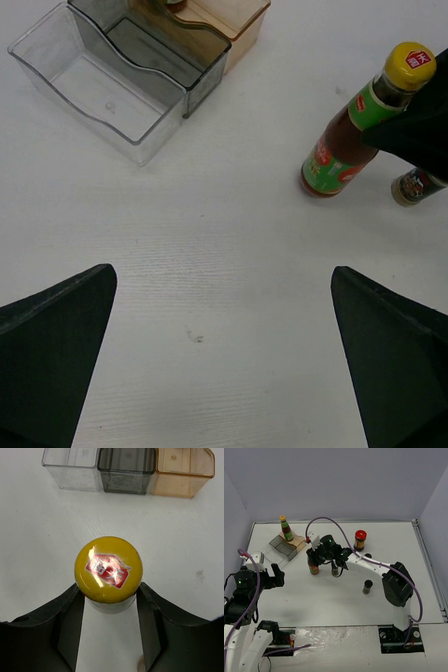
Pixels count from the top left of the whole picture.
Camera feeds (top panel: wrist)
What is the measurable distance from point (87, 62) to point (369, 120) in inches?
13.17

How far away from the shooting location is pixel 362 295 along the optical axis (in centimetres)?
11.1

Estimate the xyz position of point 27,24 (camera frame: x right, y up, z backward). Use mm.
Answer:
(-233, 237, -440)

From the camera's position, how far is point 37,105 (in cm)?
41.3

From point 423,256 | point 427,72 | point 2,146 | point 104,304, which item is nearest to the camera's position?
point 104,304

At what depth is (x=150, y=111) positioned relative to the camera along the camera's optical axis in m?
0.428

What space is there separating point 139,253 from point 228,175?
132mm

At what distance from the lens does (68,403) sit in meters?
0.109

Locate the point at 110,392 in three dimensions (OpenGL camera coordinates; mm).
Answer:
(-108, -160, -346)

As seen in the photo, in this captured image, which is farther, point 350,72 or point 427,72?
point 350,72

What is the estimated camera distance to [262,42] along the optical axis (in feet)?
1.561

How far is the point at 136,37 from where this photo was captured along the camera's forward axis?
0.451 m

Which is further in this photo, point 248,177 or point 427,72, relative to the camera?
point 248,177

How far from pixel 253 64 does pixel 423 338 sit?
45.1cm

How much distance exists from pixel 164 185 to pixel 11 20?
0.898 ft

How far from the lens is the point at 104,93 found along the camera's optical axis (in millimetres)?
427

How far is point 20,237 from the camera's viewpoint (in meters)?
0.374
